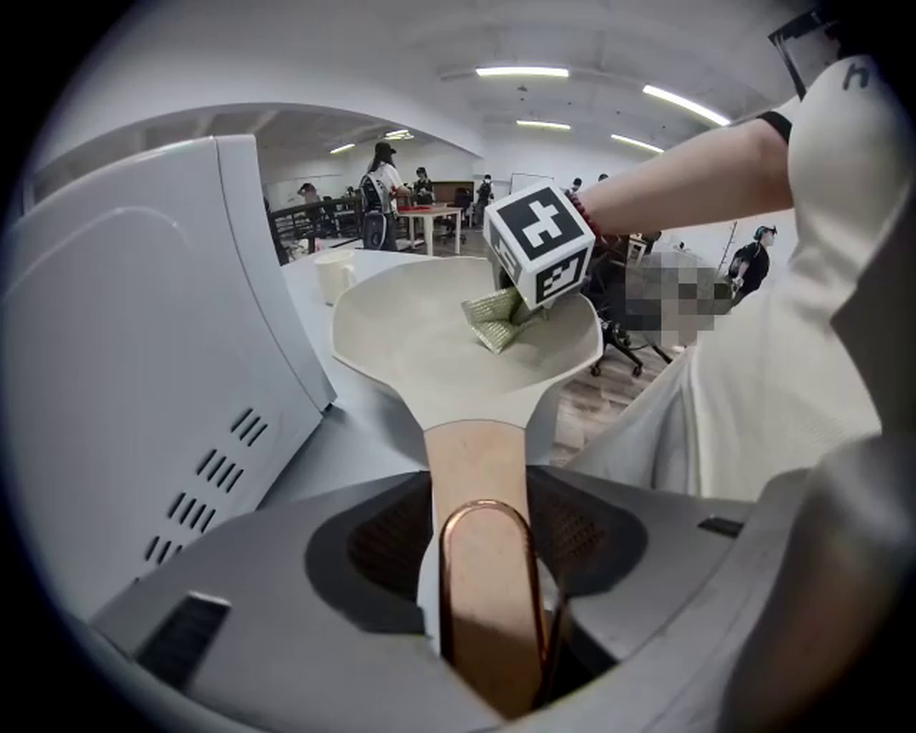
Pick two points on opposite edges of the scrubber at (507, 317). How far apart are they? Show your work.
True span ≈ 7.2 cm
Endpoints: (490, 294), (519, 334)
Span in pixels = √((519 − 490)² + (334 − 294)²) = 49 px
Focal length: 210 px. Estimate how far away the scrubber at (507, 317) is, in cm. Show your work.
Distance = focal length × true span ÷ span in pixels = 210 × 7.2 ÷ 49 = 30.9 cm
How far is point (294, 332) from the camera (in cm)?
14.6
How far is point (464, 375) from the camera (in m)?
0.28
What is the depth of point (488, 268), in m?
0.35
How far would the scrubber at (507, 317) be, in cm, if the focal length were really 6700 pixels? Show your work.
Distance = focal length × true span ÷ span in pixels = 6700 × 7.2 ÷ 49 = 984.5 cm
